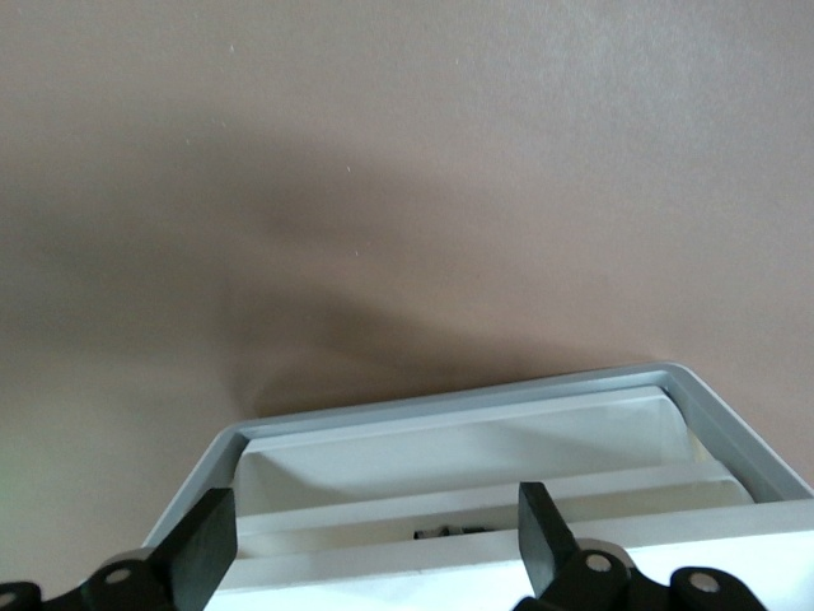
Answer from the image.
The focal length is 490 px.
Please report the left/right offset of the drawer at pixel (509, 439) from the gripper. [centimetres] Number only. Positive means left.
-6.6
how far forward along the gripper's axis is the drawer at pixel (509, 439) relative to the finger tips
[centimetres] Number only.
11.6
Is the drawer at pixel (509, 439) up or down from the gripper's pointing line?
down
